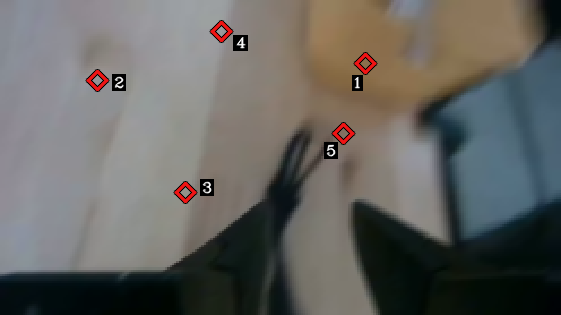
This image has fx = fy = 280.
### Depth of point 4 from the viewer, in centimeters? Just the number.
19.5

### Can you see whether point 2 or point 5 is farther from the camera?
point 5

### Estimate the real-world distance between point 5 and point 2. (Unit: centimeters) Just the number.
15.5

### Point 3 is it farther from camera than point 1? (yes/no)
No

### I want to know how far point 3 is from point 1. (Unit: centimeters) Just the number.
15.0

